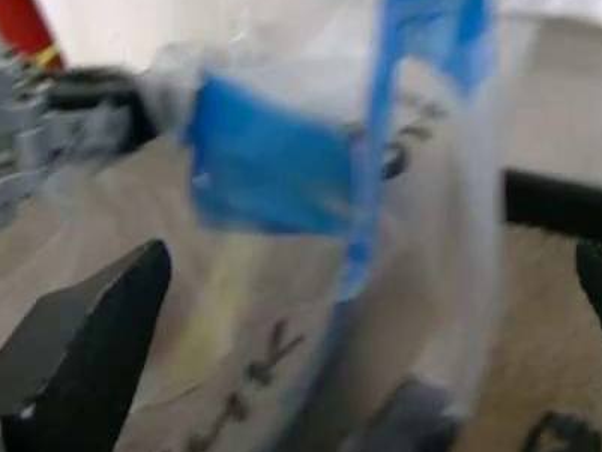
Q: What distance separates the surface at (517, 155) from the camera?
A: Somewhere near 18.4 inches.
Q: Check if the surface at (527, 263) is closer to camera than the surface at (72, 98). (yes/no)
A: No.
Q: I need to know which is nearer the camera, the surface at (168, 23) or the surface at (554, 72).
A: Going with the surface at (554, 72).
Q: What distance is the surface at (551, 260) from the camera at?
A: Around 17.9 inches.
